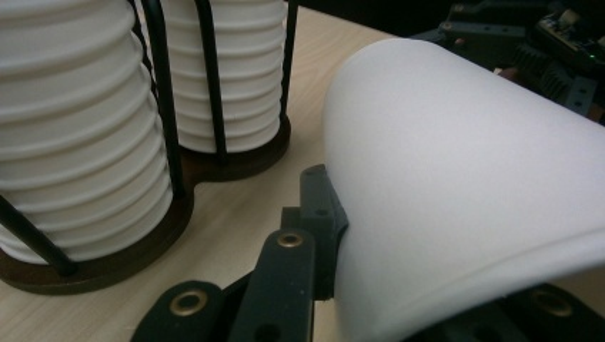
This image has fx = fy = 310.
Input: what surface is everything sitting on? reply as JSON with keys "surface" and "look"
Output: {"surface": "tabletop", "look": "light wood grain"}
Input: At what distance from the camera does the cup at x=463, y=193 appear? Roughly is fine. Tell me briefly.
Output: Somewhere near 6 cm.
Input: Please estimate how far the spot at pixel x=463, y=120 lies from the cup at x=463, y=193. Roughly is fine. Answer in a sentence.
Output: I'd say 2 cm.
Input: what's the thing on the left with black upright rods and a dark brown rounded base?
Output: It's a holder that keeps two stacks upright.
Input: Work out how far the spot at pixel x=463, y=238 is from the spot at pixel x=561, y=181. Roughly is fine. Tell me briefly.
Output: About 2 cm, straight-line.
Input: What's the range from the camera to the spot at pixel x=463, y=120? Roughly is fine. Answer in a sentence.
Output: The camera is 7 cm from the spot at pixel x=463, y=120.
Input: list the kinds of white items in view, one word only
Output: Cups
